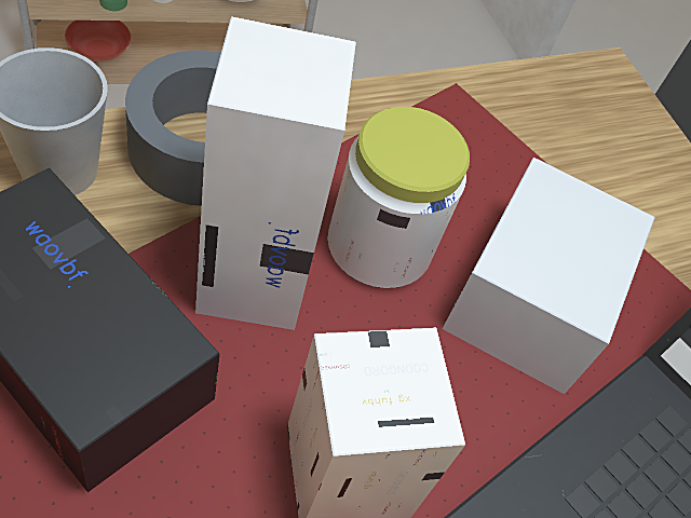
> How far is the box at 371,424 from where the picture was taken? A rough figure will do.
That's 400 mm.
> closer one? pixel 646,136 / pixel 420,131
Pixel 420,131.
> How far apart, point to point, are the jar at 397,195 and the box at 371,424? A rough figure will do.
163 mm or so.
> How far is the jar at 397,195 from where the picture was taken? A rough figure will do.
About 510 mm from the camera.
> Quick sanity check: pixel 445,477 more than 1000 mm out from the camera? Yes or no?
No.
> Pixel 654,370 is how far from the camera? A rough figure will do.
Roughly 578 mm.
